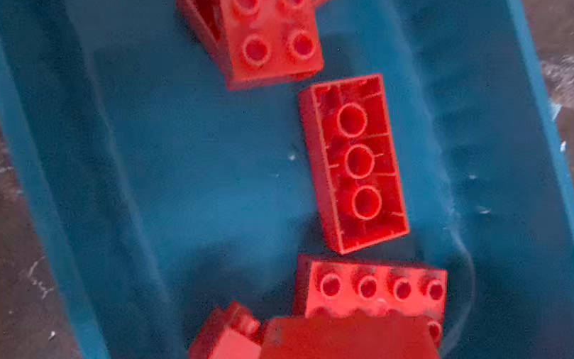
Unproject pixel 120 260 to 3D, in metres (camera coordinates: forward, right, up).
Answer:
(0.173, -0.054, -0.025)

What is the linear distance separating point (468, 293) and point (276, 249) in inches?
3.85

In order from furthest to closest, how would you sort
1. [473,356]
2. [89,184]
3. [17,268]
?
[473,356] > [17,268] > [89,184]

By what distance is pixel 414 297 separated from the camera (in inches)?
8.02

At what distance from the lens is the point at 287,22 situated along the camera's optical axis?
16.3cm

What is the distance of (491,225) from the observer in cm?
21.1

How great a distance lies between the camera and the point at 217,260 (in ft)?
0.659

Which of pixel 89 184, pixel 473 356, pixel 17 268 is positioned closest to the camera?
pixel 89 184

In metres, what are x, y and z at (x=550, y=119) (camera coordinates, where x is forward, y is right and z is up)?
(0.168, 0.100, 0.021)

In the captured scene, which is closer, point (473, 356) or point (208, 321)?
point (208, 321)

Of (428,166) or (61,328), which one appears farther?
(428,166)

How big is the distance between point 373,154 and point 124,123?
0.099 meters

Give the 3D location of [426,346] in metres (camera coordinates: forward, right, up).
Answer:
(0.075, 0.022, -0.024)

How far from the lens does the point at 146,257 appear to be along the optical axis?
0.630 ft

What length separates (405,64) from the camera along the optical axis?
219mm

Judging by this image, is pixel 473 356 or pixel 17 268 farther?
pixel 473 356

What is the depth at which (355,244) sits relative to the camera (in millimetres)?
192

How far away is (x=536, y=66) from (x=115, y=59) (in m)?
0.159

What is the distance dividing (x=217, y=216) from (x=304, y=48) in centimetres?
7.5

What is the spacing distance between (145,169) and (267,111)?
0.173ft

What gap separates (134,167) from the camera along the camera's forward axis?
0.627 ft

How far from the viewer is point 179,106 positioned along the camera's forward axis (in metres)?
0.196

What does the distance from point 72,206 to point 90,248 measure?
1.2cm
